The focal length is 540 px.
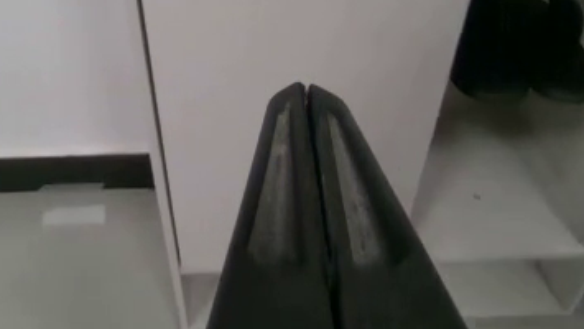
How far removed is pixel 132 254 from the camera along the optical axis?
75.8 centimetres

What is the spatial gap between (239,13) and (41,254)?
0.526 metres

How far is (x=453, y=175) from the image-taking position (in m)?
0.710

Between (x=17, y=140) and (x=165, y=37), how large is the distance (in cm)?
47.1

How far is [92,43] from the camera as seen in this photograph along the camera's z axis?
2.204ft

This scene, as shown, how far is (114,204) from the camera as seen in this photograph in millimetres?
814

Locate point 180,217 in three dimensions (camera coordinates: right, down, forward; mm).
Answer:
(-117, 55, 555)

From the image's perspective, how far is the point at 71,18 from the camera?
2.115 ft

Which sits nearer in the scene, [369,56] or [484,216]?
[369,56]

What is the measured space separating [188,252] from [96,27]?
0.309 meters

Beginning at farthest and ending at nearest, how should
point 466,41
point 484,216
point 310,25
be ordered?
point 484,216, point 466,41, point 310,25

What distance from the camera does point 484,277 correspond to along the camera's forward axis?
730 millimetres

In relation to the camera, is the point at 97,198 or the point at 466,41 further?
the point at 97,198

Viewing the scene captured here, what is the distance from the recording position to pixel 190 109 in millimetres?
462

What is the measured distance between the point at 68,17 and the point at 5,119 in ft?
0.653

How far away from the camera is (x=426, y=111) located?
476 millimetres

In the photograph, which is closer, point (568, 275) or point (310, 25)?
point (310, 25)

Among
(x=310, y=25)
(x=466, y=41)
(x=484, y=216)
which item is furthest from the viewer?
(x=484, y=216)

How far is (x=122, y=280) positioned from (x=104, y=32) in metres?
0.334

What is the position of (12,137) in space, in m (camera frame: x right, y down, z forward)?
(-0.410, -0.039, 0.757)

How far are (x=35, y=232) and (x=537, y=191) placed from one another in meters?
0.693

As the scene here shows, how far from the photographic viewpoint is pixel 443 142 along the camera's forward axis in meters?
0.749

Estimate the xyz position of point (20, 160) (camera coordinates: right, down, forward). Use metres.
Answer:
(-0.408, -0.006, 0.781)
